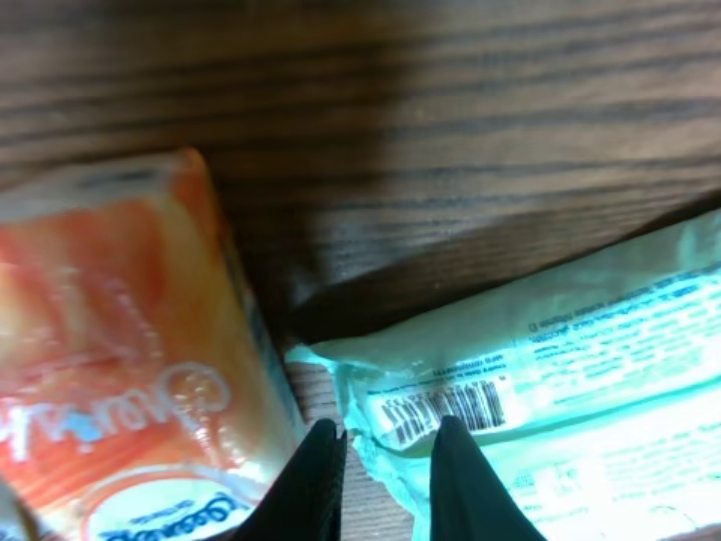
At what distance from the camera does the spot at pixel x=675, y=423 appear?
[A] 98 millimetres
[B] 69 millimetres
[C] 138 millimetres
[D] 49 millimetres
A
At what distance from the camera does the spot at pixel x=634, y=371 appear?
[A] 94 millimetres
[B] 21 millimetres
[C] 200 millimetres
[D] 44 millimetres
A
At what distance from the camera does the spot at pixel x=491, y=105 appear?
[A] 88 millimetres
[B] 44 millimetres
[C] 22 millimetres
A
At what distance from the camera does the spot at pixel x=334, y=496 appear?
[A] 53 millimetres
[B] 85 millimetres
B
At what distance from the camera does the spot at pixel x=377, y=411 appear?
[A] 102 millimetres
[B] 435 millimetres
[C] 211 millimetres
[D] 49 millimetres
A
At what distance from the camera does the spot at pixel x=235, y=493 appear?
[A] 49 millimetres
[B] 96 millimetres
B
